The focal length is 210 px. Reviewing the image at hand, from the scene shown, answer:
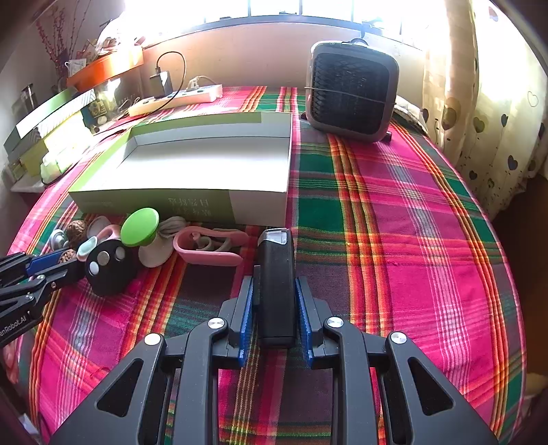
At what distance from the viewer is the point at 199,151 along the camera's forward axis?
0.762 feet

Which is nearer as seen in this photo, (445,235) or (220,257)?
(220,257)

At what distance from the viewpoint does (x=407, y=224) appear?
159mm

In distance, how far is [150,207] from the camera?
6.01 inches

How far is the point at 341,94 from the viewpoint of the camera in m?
0.21

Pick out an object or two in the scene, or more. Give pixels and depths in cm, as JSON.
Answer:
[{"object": "black bar", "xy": [275, 284], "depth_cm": 10.2}, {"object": "grey heater", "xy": [351, 91], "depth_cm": 19.9}, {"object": "pink clip", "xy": [208, 248], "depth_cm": 13.5}, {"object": "plaid cloth", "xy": [394, 240], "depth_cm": 14.9}]

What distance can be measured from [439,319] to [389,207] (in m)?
0.11

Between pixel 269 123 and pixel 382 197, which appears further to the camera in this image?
pixel 269 123

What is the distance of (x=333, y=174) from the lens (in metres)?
0.20

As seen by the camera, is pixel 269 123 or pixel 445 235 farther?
pixel 269 123

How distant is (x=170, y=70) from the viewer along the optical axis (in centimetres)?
46.8

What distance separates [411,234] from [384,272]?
0.05 meters

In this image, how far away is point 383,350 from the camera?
0.06 metres

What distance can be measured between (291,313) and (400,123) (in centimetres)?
42.7

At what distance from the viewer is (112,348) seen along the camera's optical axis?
95mm

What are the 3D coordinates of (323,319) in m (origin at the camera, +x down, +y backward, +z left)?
(0.037, -0.080, -0.021)

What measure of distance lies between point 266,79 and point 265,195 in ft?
1.76

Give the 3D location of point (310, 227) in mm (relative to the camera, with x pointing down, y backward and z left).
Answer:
(-1, -158, -29)
